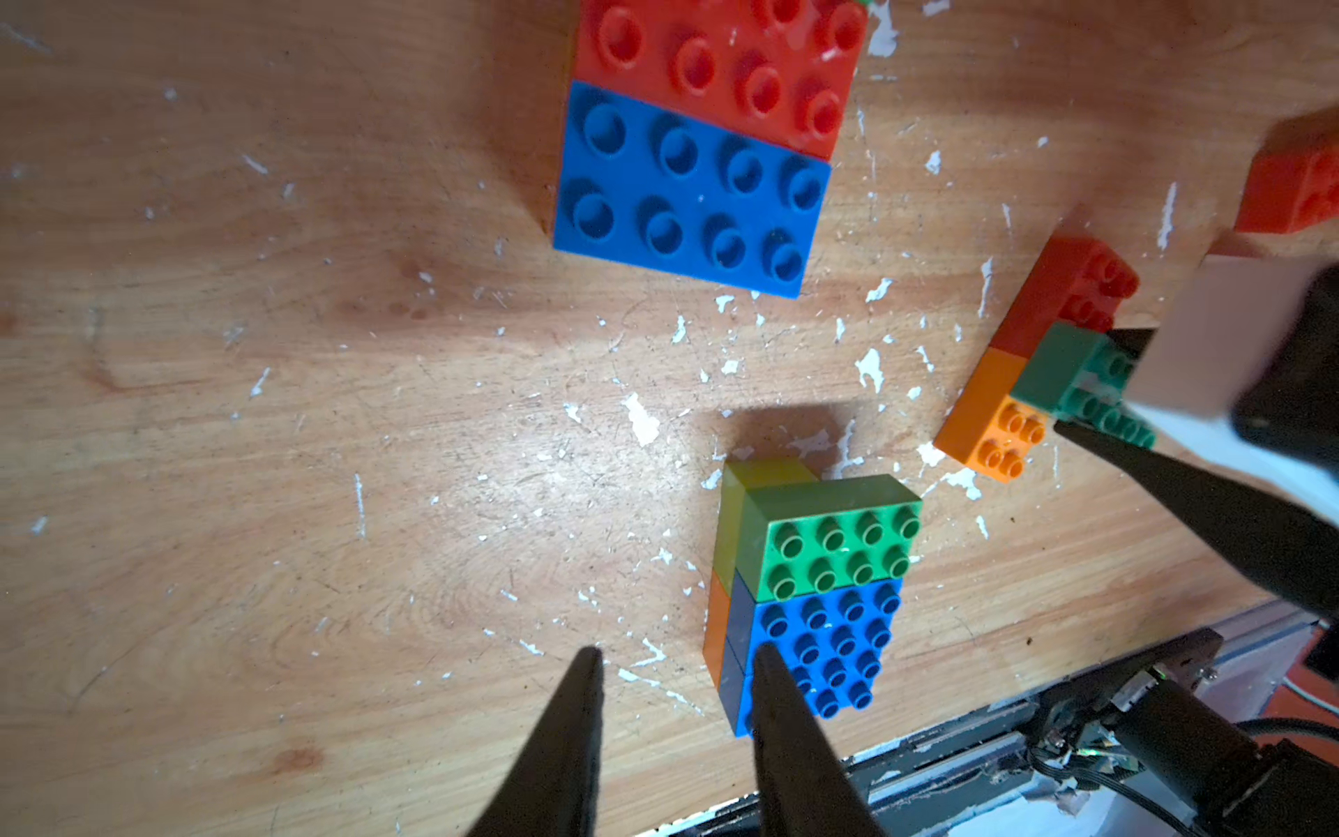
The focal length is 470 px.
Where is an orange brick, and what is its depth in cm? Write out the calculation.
Location: (992, 431)
Endpoints: (962, 393), (1043, 439)
Size in the image = sqrt((1043 - 962)^2 + (439 - 393)^2) = 93 px
True size ≈ 4.1 cm
Depth = focal length * true size / size in the image = 470 * 4.1 / 93 = 20.7 cm
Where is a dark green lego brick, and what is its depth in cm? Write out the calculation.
Location: (825, 536)
Endpoints: (738, 547), (919, 528)
Size in the image = sqrt((919 - 738)^2 + (547 - 528)^2) = 182 px
True size ≈ 6.6 cm
Depth = focal length * true size / size in the image = 470 * 6.6 / 182 = 17.0 cm
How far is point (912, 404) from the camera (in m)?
0.206
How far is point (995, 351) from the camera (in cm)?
20.4
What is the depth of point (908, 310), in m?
0.188
